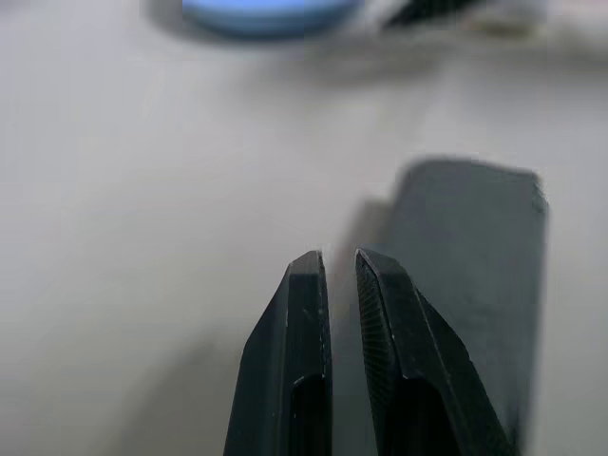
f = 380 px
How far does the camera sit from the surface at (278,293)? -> Around 3.0 inches.
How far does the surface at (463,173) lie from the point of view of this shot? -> Around 5.6 inches.
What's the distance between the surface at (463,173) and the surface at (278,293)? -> Looks like 3.9 inches.
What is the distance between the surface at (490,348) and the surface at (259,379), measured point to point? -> 2.8 inches or so.
